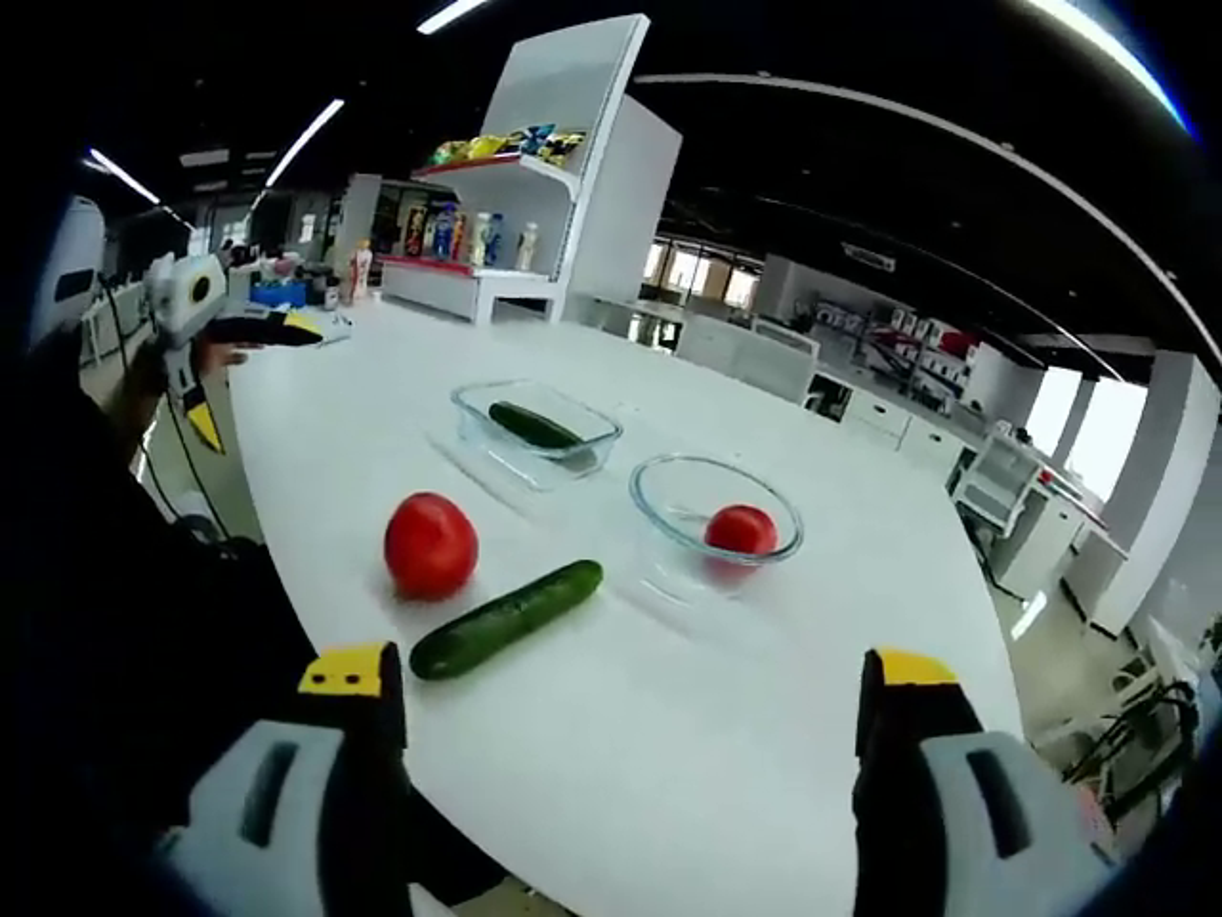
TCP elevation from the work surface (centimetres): 13.5
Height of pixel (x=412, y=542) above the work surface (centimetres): 5.3
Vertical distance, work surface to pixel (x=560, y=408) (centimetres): 4.6
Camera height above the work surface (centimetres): 23.6
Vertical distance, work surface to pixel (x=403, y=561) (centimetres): 4.1
